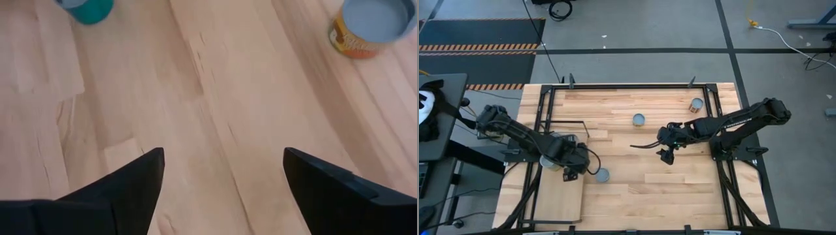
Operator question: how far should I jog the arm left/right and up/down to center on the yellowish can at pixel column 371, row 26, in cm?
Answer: 14.9 centimeters right / 6.9 centimeters up
